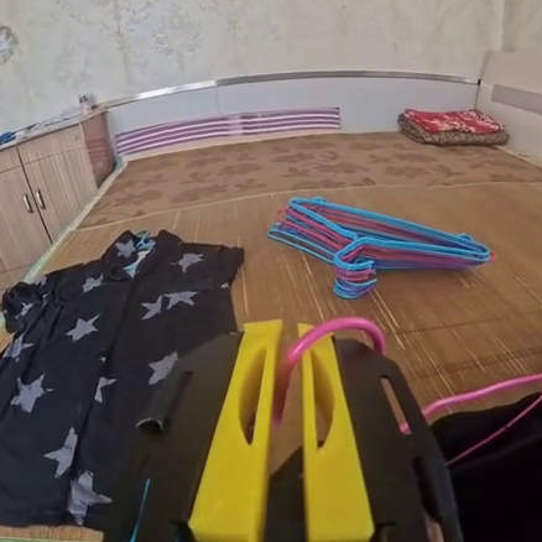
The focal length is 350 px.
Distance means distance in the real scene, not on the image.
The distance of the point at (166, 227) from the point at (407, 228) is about 25.2 inches.
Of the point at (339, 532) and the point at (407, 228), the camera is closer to the point at (339, 532).
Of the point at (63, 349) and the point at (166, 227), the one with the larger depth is the point at (166, 227).
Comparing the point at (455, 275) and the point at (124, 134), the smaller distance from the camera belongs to the point at (455, 275).
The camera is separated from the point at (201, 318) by 22.7 inches.
